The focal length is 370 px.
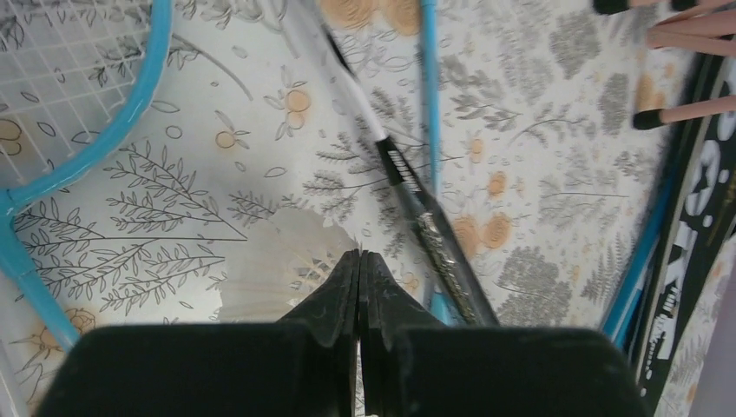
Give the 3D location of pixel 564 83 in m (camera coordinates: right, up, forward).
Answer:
(0.165, 0.109, 0.314)

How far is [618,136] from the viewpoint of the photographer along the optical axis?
0.377 meters

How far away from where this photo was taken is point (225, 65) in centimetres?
17.3

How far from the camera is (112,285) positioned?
164 mm

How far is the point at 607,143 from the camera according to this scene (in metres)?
0.369

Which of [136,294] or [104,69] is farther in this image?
[136,294]

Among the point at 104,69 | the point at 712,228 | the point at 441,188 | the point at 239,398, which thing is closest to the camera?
the point at 239,398

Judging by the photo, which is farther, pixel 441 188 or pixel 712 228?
pixel 712 228

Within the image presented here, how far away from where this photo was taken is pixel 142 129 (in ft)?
0.526

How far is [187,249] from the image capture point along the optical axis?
0.179 m

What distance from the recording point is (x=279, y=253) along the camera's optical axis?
0.204 metres

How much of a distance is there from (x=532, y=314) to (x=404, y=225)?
0.188 meters

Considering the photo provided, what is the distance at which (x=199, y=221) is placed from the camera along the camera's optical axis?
0.588 ft

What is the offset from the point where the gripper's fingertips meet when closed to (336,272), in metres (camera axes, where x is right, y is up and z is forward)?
(-0.008, 0.000, -0.034)

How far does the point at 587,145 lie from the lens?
1.146ft

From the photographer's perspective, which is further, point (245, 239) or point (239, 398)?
point (245, 239)

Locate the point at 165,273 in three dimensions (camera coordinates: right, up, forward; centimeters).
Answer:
(-9.7, -2.9, 17.5)

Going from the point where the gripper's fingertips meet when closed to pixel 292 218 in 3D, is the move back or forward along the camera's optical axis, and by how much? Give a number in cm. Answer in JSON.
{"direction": "forward", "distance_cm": 5.5}

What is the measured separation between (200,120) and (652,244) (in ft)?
1.622

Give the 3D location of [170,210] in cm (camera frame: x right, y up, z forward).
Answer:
(-9.2, 0.1, 17.2)

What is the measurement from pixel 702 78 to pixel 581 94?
22.4 cm

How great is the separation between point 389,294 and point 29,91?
15.4 centimetres

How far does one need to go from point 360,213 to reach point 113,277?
12.9 centimetres

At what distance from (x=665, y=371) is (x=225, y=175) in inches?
24.32

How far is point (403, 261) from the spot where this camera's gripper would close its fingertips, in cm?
10.7

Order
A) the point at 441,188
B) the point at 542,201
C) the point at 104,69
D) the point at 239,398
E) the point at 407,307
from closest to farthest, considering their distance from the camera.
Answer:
the point at 239,398
the point at 407,307
the point at 104,69
the point at 441,188
the point at 542,201

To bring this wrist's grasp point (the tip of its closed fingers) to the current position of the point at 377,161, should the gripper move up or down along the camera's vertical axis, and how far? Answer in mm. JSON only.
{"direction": "up", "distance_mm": 50}
